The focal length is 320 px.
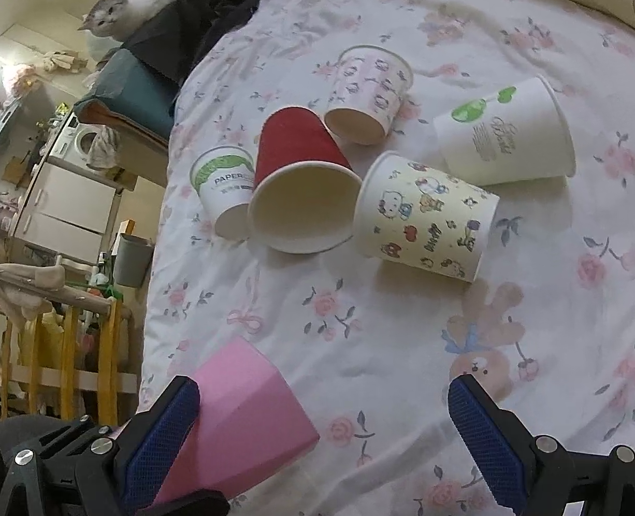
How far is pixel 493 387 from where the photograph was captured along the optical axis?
148 mm

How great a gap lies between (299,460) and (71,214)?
8.759ft

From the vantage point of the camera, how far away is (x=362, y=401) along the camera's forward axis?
19.6cm

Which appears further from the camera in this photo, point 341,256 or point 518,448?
point 341,256

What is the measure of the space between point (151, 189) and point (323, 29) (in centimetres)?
183.8

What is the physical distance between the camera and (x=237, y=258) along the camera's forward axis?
31.4 cm

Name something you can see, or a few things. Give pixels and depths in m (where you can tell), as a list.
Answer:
- pink cup (243,427): 0.106 m
- cat (129,8)

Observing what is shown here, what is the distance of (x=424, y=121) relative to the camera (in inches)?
9.74

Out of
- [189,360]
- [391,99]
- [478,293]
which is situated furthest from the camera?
[189,360]

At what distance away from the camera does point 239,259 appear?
314 mm

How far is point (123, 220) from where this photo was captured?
210.3 cm

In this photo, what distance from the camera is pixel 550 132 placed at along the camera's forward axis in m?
0.132

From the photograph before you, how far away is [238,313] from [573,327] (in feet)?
0.879

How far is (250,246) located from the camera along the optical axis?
0.311m

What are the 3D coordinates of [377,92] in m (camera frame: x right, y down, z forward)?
(0.046, -0.130, 0.222)

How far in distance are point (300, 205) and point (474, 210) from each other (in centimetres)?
12.1

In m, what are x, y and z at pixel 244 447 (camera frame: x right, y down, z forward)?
(-0.029, 0.071, 0.103)

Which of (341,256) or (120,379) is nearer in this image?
(341,256)
